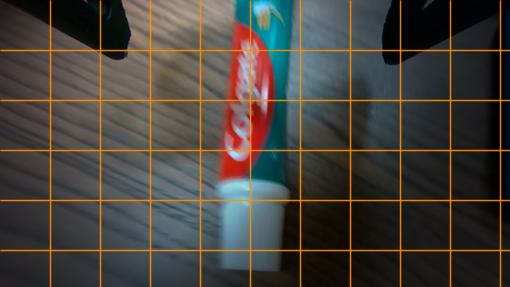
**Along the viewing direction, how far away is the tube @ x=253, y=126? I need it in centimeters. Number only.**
8.1

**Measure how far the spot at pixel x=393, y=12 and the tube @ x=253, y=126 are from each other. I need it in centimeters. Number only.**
6.3

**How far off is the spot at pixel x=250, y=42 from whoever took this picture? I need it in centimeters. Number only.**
9.4

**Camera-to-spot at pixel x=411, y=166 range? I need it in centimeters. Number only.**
9.4

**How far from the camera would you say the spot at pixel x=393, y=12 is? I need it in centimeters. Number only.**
8.7

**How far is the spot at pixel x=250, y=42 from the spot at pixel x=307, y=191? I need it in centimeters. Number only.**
5.8

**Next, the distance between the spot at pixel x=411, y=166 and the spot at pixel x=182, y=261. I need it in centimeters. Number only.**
8.8

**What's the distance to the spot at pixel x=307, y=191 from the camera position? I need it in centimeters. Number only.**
9.3

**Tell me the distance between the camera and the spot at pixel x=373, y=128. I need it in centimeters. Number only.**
10.1

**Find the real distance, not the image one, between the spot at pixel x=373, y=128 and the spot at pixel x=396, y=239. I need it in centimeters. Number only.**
4.1

